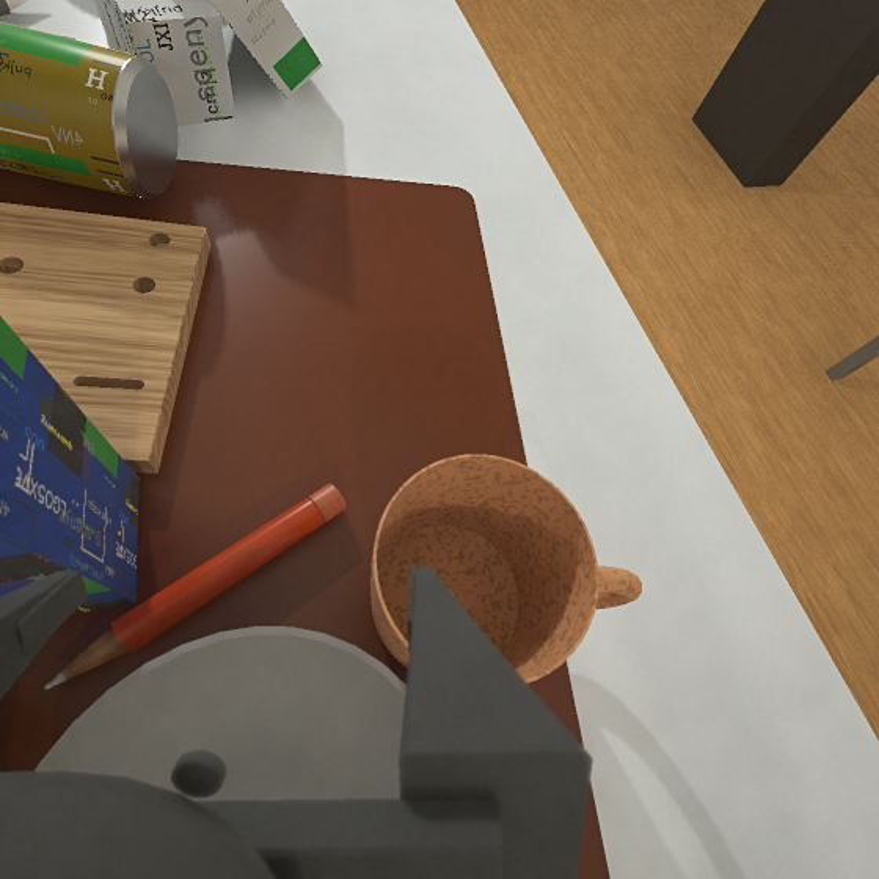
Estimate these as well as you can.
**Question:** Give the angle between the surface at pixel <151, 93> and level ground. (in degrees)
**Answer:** 90 degrees.

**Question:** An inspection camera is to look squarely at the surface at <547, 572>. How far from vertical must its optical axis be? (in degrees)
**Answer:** 86 degrees.

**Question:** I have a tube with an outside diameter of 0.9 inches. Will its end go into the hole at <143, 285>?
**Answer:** No.

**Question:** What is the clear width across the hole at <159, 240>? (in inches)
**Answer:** 0.4 inches.

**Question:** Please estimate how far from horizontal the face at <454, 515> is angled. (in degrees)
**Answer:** 85 degrees.

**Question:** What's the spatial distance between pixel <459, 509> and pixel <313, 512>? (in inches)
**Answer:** 2.7 inches.

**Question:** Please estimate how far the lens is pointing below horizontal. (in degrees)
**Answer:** 61 degrees.

